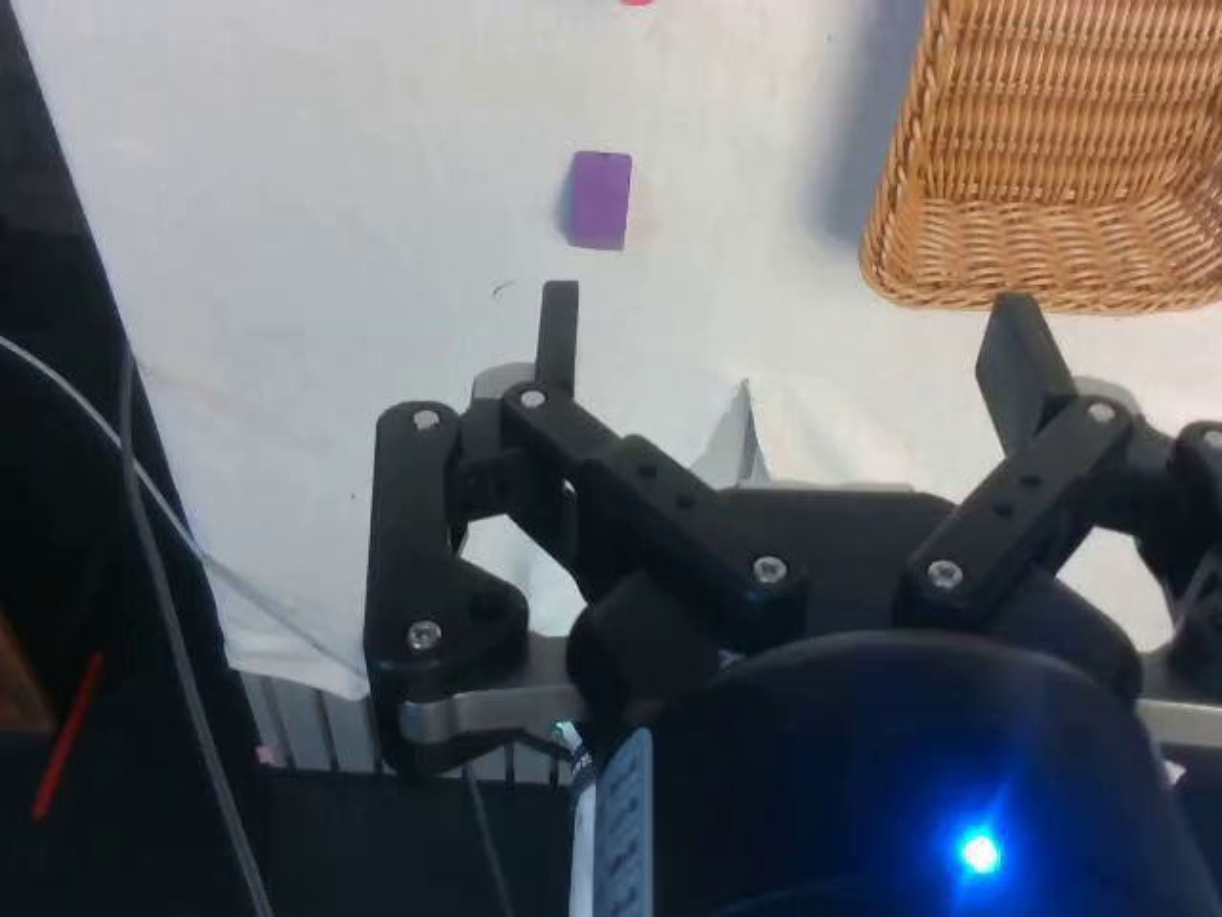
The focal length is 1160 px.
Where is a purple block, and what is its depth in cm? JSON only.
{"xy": [600, 176], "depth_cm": 58.6}
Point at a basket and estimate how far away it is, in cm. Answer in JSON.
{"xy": [1054, 172], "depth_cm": 56.7}
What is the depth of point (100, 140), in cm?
60.2
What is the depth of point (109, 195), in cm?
62.6
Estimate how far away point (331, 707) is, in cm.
99.6
